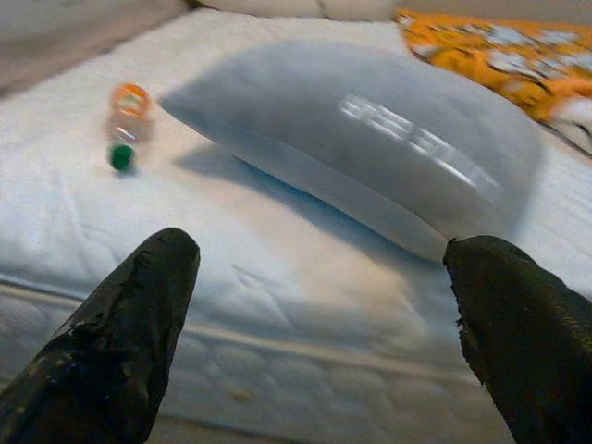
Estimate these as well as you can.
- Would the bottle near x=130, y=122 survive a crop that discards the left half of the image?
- no
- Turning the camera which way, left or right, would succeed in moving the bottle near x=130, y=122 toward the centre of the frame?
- left
